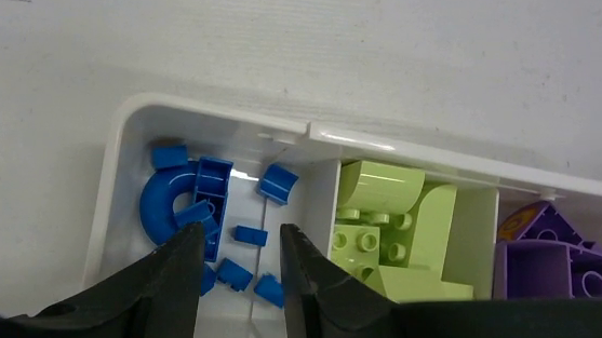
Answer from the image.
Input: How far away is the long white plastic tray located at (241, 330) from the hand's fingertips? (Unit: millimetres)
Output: 78 millimetres
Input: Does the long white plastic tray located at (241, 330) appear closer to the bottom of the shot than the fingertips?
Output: yes
